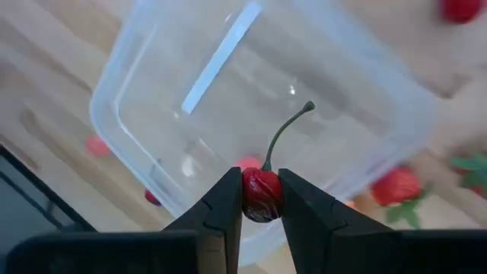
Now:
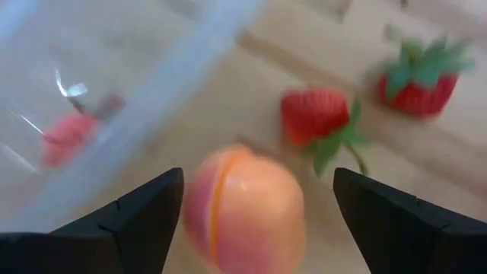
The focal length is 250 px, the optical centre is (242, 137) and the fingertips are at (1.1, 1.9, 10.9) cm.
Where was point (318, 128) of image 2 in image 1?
[396, 199]
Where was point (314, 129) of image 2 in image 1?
[393, 199]
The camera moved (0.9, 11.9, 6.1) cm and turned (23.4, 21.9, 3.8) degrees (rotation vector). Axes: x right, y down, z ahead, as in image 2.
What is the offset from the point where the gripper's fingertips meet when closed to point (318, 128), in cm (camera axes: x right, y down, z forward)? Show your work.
Match in image 1: (396, 199)
Lens distortion: small
Without the rotation = (396, 199) rotated by (-23.4, -21.9, -3.8) degrees = (307, 298)
Disparity in y = 298 − 128 = 170 px
Pixels from centre = 298 − 137 = 161 px
Depth = (focal length × move down − pixels from centre × move ahead) ÷ disparity = (250 × 11.9 − 161 × 6.1) ÷ 170 = (2975 − 982.1) ÷ 170 = 1992.9 ÷ 170 = 11.7 cm
Right of the camera = (x − centre x) × depth ÷ focal length = (318 − 242) × 11.7 ÷ 250 = 3.6 cm
Down from the camera = (y − centre y) × depth ÷ focal length = (128 − 137) × 11.7 ÷ 250 = -0.4 cm
From the fingertips = (right, down, depth) − fingertips = (3.6, -0.4, 11.7) − (1.1, 1.9, 10.9) = (2.5, -2.3, 0.8) cm
If I closed now, would that point be between the fingertips? no
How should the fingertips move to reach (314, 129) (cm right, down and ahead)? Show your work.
Match in image 1: (393, 199)
Lens distortion: small
Without the rotation = (393, 199) rotated by (-23.4, -21.9, -3.8) degrees = (304, 299)
Disparity in y = 299 − 129 = 170 px
Pixels from centre = 299 − 137 = 162 px
Depth = (focal length × move down − pixels from centre × move ahead) ÷ disparity = (250 × 11.9 − 162 × 6.1) ÷ 170 = (2975 − 988.2) ÷ 170 = 1986.8 ÷ 170 = 11.7 cm
Right of the camera = (x − centre x) × depth ÷ focal length = (314 − 242) × 11.7 ÷ 250 = 3.4 cm
Down from the camera = (y − centre y) × depth ÷ focal length = (129 − 137) × 11.7 ÷ 250 = -0.4 cm
From the fingertips = (right, down, depth) − fingertips = (3.4, -0.4, 11.7) − (1.1, 1.9, 10.9) = (2.3, -2.3, 0.8) cm
If I closed now, would that point be between the fingertips? no
